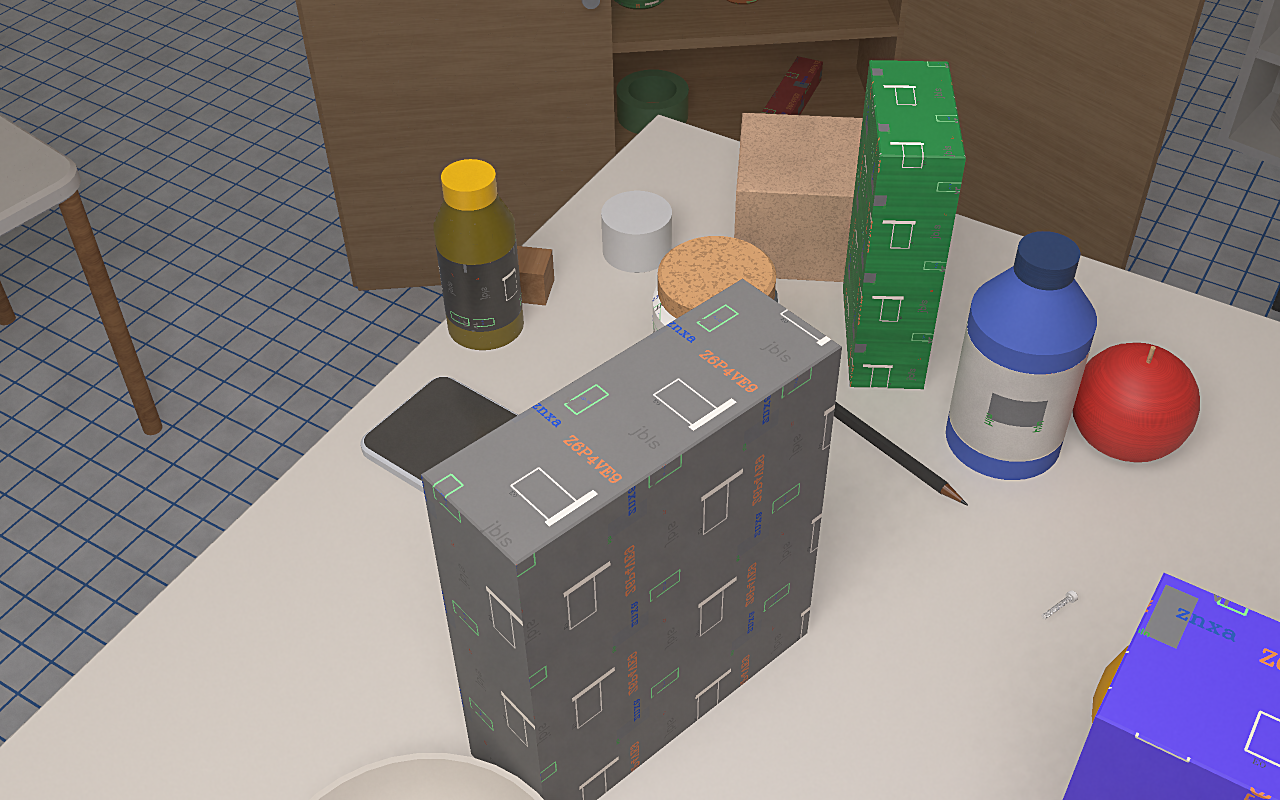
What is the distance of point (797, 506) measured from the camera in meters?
0.618

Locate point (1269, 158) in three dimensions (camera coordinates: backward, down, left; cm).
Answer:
(-252.3, -42.7, -111.3)

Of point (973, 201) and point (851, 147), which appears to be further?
point (973, 201)

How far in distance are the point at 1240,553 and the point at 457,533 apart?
0.435m

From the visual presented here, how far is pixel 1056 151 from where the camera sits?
196.8cm

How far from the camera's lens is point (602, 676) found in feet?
1.902

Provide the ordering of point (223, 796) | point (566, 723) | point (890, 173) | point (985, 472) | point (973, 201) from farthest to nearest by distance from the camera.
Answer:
point (973, 201) > point (985, 472) > point (890, 173) > point (223, 796) > point (566, 723)

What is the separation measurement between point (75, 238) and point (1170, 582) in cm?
163.9

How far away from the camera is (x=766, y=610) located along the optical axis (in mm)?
655

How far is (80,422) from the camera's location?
6.923ft

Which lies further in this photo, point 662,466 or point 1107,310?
point 1107,310

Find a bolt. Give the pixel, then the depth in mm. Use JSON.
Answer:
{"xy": [1067, 599], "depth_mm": 712}

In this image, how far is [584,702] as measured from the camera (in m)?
0.581

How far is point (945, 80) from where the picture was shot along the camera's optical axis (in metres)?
0.756

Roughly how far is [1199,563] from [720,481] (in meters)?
0.313

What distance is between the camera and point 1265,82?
2.582 meters

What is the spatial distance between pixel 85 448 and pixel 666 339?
1.713m

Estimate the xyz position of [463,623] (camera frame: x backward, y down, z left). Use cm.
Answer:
(-56.9, 8.9, 7.0)

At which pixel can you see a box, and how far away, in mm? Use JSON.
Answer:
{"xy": [901, 221], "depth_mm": 738}
